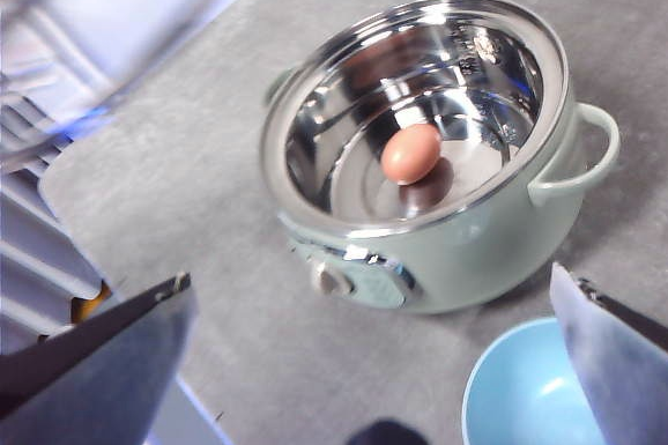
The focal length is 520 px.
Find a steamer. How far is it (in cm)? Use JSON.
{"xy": [462, 246], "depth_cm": 32.7}
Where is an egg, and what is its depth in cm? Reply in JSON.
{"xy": [410, 154], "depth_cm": 41.5}
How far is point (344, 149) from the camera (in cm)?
46.7
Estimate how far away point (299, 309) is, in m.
0.470
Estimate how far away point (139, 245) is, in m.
0.598
